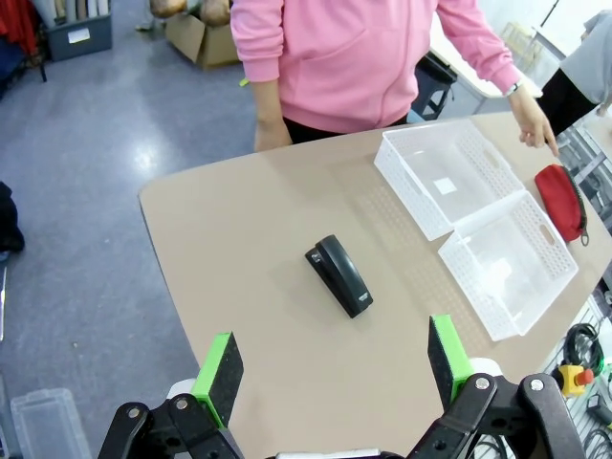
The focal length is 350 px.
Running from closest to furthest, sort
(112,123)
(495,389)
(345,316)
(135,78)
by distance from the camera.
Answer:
(495,389)
(345,316)
(112,123)
(135,78)

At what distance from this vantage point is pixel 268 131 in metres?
0.729

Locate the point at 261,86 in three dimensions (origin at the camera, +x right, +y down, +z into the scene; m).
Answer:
(-0.094, -0.300, 0.652)

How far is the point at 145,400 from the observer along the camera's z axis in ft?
3.504

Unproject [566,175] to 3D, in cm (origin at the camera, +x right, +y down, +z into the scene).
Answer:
(67.1, -15.6, 71.6)

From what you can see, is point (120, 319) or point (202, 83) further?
point (202, 83)

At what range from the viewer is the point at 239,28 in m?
0.558

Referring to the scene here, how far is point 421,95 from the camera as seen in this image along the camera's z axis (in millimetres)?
2026

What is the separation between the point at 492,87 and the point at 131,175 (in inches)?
65.00

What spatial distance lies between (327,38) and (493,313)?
57.4 centimetres

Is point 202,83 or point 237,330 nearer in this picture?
point 237,330

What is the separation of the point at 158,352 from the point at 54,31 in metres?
2.298

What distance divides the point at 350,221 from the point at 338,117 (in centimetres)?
30.0

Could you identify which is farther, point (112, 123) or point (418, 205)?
point (112, 123)

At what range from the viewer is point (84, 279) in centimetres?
123.3

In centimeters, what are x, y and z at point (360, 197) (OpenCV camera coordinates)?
(9.2, -6.7, 60.9)

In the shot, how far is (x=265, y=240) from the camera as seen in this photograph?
518 millimetres

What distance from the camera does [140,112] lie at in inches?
70.41

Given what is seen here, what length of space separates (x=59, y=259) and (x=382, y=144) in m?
1.399

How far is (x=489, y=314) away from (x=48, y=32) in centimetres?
287.3

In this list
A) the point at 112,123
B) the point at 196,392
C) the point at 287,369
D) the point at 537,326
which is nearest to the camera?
the point at 196,392

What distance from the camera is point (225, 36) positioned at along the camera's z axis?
1.911 meters

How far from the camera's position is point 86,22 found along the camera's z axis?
175.6 centimetres
